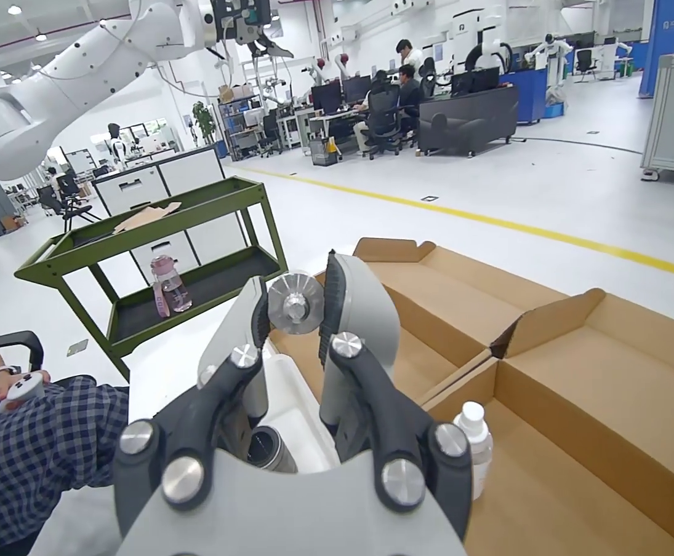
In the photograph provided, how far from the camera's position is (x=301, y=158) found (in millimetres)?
5789

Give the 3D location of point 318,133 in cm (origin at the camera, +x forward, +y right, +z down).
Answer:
(519.8, -35.2, -256.5)

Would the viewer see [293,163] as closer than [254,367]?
No

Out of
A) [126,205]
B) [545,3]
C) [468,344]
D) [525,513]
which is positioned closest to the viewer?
[525,513]

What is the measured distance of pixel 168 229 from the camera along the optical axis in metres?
0.809

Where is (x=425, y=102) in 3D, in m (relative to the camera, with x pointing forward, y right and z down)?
(3.862, 1.134, -2.274)

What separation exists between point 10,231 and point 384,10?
26.199ft

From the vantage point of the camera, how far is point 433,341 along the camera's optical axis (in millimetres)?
454

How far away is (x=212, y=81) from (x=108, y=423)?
272.79 inches

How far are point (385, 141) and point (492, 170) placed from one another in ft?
6.821

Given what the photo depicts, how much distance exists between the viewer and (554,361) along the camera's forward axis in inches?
13.99

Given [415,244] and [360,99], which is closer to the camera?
[415,244]

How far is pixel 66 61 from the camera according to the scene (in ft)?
1.229

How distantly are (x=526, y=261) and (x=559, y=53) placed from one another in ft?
19.485

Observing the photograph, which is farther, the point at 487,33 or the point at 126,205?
the point at 487,33

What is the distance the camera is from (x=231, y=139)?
5.881 m

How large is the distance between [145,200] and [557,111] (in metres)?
6.214

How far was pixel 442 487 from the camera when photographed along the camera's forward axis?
6.3 centimetres

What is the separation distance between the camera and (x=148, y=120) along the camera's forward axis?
5281mm

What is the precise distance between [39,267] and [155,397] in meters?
0.523

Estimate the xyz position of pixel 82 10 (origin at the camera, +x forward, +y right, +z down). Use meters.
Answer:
(4.095, -4.210, -4.501)

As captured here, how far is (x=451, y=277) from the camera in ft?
2.097

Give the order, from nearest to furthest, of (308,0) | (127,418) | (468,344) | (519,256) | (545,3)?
(468,344) → (127,418) → (519,256) → (545,3) → (308,0)
